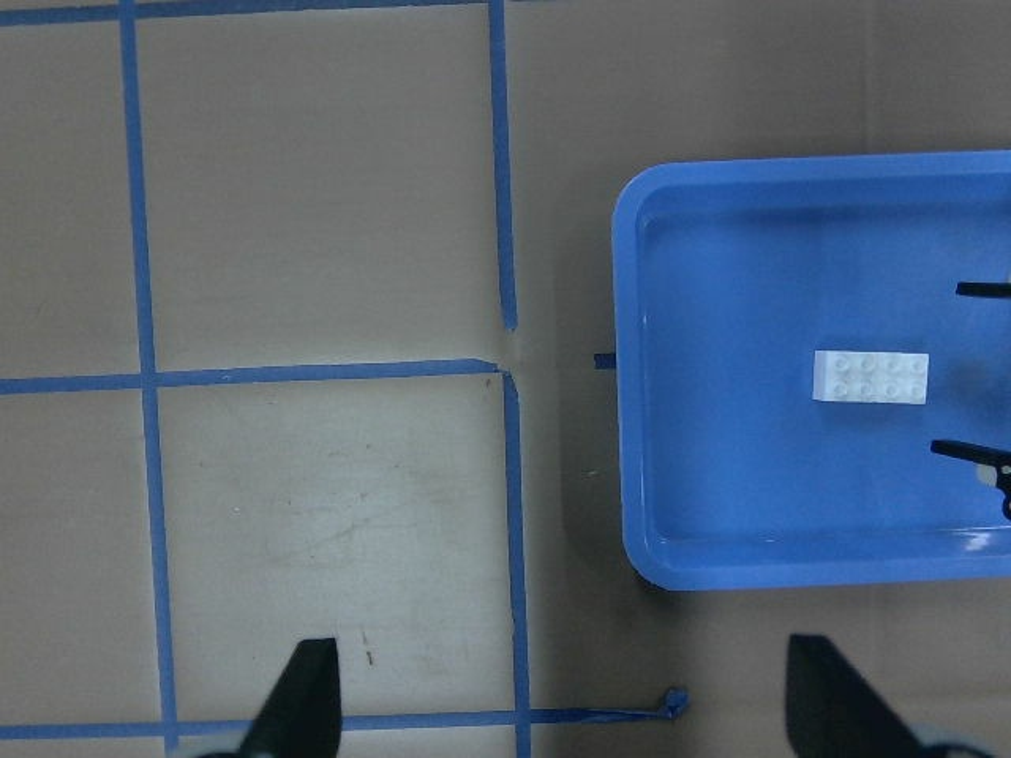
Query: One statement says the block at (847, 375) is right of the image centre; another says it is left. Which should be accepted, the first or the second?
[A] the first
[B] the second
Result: [A] the first
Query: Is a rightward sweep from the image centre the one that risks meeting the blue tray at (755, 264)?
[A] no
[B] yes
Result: [B] yes
